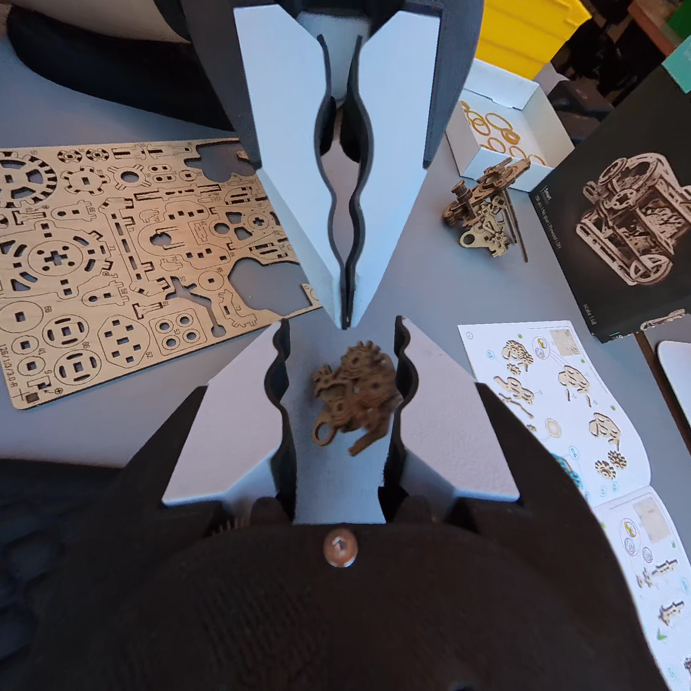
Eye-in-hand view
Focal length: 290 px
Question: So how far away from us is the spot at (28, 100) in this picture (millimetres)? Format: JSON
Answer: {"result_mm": 198}

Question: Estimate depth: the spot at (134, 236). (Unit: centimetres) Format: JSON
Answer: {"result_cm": 18.4}

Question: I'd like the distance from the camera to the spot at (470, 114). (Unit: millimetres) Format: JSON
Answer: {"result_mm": 385}

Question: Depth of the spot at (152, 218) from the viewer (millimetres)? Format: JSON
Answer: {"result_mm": 192}

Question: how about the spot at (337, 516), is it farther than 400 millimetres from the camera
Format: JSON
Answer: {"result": false}

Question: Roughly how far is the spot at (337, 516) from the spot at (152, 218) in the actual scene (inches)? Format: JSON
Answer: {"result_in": 8.7}

